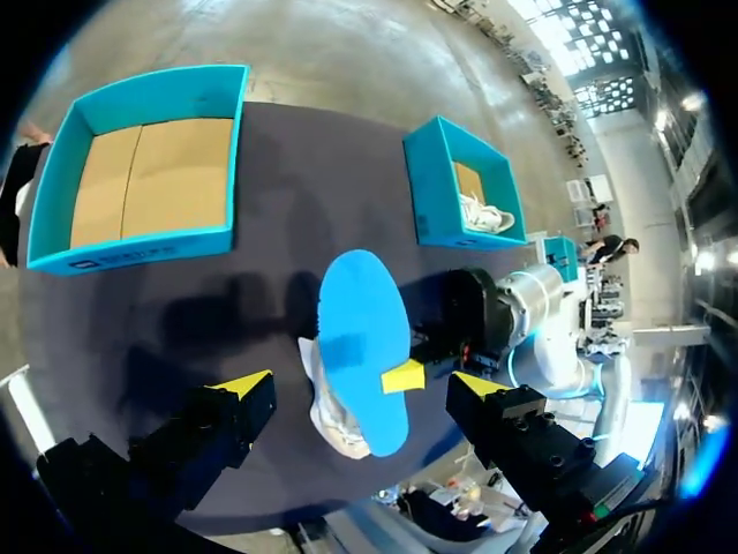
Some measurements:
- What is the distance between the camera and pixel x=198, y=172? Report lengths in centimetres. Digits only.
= 32.3
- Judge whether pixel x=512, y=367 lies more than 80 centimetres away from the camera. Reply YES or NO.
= NO
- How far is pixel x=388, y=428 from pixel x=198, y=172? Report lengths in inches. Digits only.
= 19.4
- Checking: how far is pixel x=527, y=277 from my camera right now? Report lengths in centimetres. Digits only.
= 30.6
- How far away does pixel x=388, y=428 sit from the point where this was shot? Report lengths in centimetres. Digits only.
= 25.1
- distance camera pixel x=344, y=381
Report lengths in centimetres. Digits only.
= 19.9
